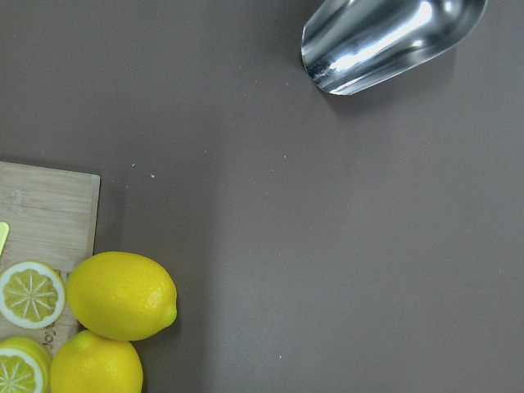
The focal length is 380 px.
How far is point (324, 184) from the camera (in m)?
0.340
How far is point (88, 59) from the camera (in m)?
0.335
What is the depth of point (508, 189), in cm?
34.0
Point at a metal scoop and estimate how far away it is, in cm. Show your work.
Location: (359, 42)
Edge pixels: (301, 47), (449, 47)
Size in the image = 449 − 301 = 148 px
Actual size ≈ 11.7 cm
Distance from the camera = focal length × actual size / size in the image = 380 × 11.7 / 148 = 30.0 cm
